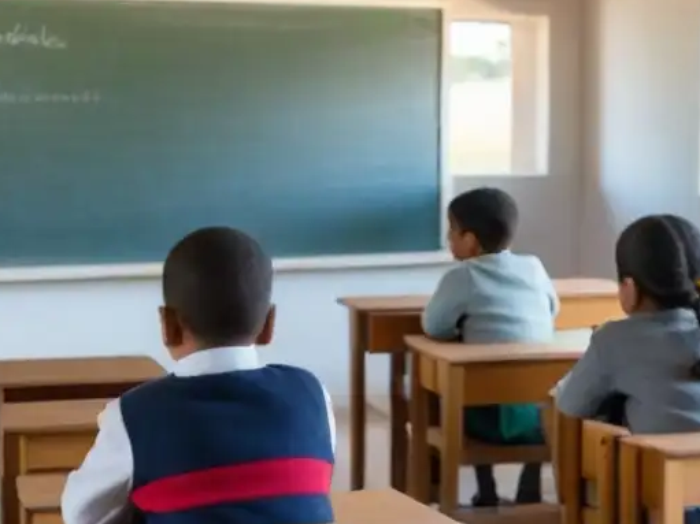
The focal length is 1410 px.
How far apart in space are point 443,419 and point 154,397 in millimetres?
2024

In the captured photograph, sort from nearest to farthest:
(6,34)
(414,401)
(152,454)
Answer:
(152,454)
(414,401)
(6,34)

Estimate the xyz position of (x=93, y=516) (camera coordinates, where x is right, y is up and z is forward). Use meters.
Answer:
(-0.38, -0.38, 2.07)

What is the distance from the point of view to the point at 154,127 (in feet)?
20.2

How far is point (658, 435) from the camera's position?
3098 mm

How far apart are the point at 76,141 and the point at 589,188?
2.52 m

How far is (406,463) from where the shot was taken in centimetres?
480

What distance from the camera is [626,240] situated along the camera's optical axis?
10.4 feet

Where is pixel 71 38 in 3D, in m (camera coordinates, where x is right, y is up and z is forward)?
(-1.18, 0.95, 6.00)

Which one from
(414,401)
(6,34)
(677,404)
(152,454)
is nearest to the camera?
(152,454)

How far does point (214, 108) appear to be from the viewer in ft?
20.5

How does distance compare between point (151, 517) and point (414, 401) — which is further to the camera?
point (414, 401)

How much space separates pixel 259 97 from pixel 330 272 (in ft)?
2.87

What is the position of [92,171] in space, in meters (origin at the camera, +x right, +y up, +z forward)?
(-1.12, 0.39, 6.10)

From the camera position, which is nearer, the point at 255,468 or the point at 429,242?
the point at 255,468

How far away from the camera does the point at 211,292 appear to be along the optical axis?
213 cm

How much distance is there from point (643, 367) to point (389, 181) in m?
3.51

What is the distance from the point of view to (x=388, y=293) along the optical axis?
663cm

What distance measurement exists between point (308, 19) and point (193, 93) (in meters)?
0.63

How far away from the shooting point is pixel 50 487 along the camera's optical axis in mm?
2494

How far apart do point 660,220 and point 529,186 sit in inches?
149

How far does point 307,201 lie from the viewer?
644 cm
